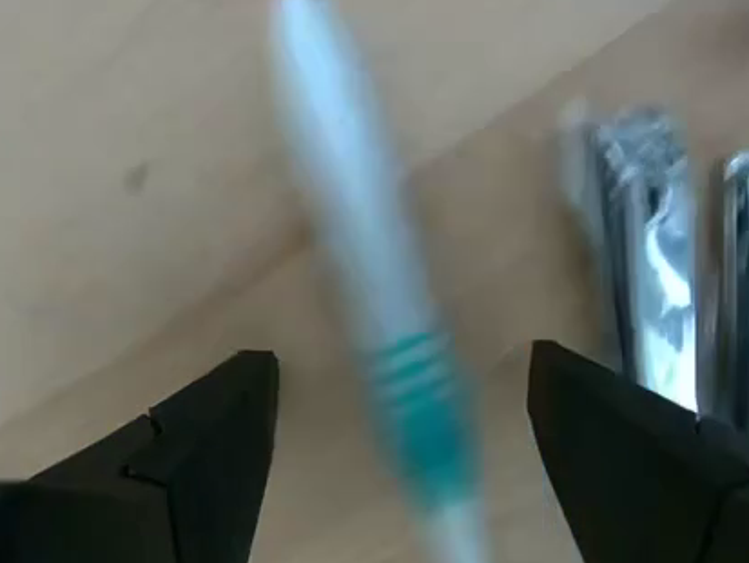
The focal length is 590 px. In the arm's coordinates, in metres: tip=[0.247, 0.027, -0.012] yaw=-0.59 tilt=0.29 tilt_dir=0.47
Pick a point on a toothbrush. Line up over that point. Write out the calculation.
Toothbrush: pixel (403, 371)
Where the gripper would land: (398, 360)
Offset right in the image ≈ -0.001 m
Offset up in the image ≈ 0.001 m
Image right, in the arm's axes = (cos(yaw), sin(yaw)) = (cos(-0.59), sin(-0.59)) = (0.831, -0.556)
Image up, in the arm's axes = (-sin(yaw), cos(yaw)) = (0.556, 0.831)
Move = offset right × image right + offset up × image up = -0.001 × (0.831, -0.556) + 0.001 × (0.556, 0.831) = (0.000, 0.001) m
Target = tip + move = (0.247, 0.027) + (0.000, 0.001) = (0.247, 0.028) m
Distance to move = √(0.000² + 0.001²) = 0.001 m
Lined up before moving (within 0.02 m)? 0.001 < 0.02, so yes
